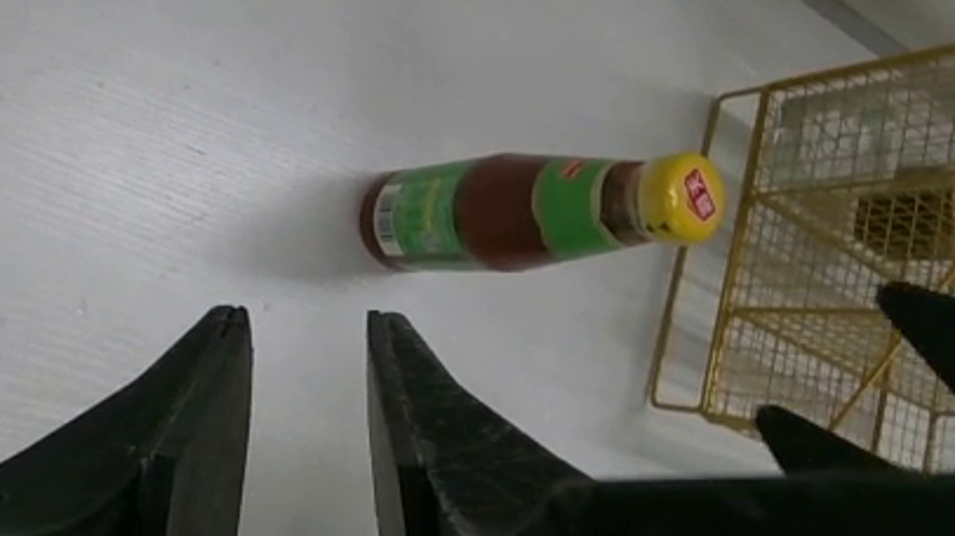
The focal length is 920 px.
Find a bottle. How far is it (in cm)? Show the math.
Position in the image: (506, 210)
Opposite edges: (543, 156), (543, 264)
Size in the image = 264 - 156 = 108 px
True size: about 4.4 cm
Depth = focal length * true size / size in the image = 920 * 4.4 / 108 = 37.5 cm
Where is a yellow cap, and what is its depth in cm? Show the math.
Position in the image: (683, 198)
Opposite edges: (682, 153), (682, 243)
Size in the image = 243 - 153 = 90 px
True size: about 3.1 cm
Depth = focal length * true size / size in the image = 920 * 3.1 / 90 = 31.7 cm
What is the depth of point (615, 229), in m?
0.338
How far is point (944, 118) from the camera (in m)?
0.745
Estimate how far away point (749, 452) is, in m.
0.618
